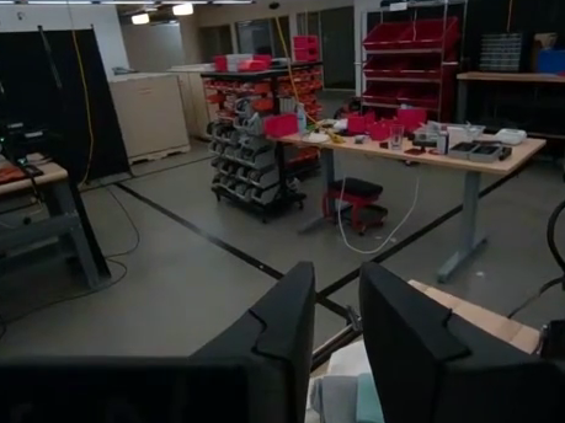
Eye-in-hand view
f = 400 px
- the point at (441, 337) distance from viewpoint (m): 0.06
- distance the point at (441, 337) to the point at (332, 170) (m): 3.51
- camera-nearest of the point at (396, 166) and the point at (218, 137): point at (218, 137)
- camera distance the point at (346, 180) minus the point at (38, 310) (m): 0.78
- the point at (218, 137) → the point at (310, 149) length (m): 1.11
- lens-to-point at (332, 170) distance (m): 3.53
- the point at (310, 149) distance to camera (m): 4.48
